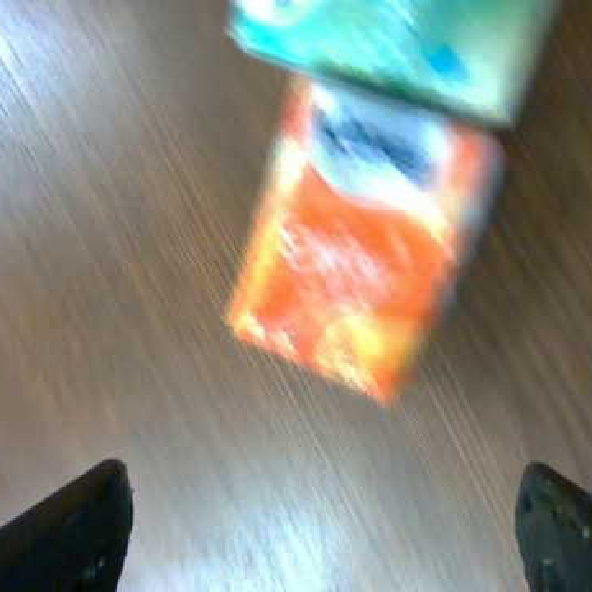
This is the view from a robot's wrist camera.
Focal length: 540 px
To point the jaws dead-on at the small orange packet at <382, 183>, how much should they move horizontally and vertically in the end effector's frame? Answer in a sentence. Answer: For a straight-on approach to the small orange packet at <382, 183>, shift the end effector 1.5cm to the right and 4.1cm up.
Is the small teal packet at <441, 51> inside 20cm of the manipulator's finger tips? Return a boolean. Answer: true
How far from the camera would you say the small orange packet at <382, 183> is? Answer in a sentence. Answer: The camera depth at the small orange packet at <382, 183> is 13.3cm.
